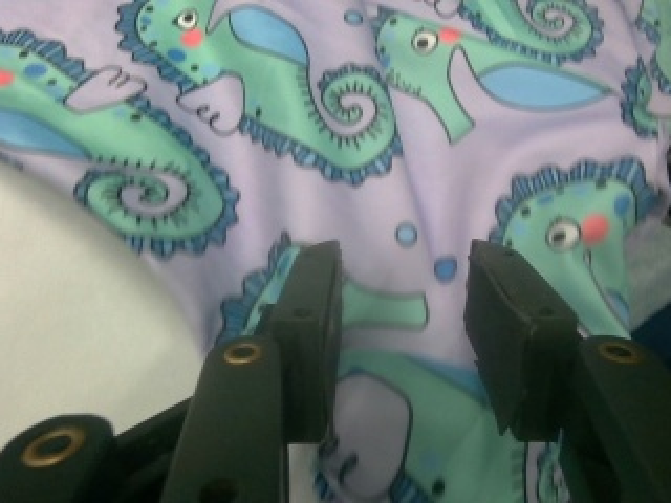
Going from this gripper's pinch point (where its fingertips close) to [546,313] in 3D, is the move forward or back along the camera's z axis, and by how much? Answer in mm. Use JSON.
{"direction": "back", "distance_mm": 41}

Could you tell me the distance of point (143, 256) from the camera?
4.68 inches

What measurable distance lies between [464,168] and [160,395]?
10.6 cm

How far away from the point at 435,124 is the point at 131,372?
11.3 cm

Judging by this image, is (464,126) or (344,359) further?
(464,126)

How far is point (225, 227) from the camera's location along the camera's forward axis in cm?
12.9

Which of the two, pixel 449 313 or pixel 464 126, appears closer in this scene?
pixel 449 313

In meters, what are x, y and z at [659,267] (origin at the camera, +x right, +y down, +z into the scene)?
(0.182, 0.009, 0.244)

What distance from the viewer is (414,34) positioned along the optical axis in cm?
16.1

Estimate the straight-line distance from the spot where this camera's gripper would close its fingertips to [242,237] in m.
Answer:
0.046

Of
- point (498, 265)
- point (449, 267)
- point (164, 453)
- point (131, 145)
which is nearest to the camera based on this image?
point (164, 453)

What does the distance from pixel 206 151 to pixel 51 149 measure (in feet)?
0.137

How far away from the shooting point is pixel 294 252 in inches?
4.89

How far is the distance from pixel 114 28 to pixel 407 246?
0.432 feet

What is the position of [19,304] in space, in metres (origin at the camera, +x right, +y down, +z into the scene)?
(-0.078, 0.013, 0.117)

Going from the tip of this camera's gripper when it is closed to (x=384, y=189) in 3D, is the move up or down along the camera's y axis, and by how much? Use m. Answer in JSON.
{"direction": "up", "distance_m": 0.026}

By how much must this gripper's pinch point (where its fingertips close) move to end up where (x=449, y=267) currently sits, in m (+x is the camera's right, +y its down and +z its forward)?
(0.013, -0.004, 0.001)

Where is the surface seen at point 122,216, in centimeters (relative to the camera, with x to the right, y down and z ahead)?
(-5.6, -0.9, 12.4)

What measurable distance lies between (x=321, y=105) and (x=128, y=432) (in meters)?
0.112

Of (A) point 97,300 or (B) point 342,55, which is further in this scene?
(B) point 342,55

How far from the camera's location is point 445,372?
101 mm

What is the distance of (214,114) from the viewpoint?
0.150m

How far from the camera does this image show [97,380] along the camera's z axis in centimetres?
11.0

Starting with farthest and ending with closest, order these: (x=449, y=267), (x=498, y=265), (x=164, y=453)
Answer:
(x=449, y=267)
(x=498, y=265)
(x=164, y=453)

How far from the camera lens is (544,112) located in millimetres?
150

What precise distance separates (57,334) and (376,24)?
140 mm

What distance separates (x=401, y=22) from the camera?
16.3 centimetres
